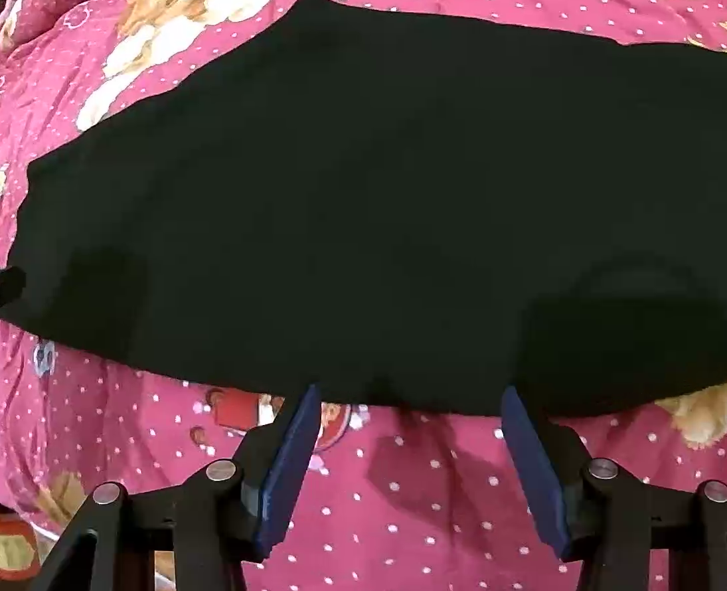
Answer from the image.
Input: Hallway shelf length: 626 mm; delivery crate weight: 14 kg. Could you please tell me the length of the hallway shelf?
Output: The hallway shelf is 626 mm long.
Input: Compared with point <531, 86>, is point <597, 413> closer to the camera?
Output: yes
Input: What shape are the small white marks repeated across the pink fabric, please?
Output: The small white marks are round dots.
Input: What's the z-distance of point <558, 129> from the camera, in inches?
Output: 6.5 inches
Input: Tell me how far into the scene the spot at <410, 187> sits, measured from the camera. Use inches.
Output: 7.1 inches
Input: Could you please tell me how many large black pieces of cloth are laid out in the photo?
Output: Just one.
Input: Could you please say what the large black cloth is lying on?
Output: The black cloth is lying on a pink patterned fabric.
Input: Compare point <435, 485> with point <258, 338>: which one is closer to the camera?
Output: point <435, 485>
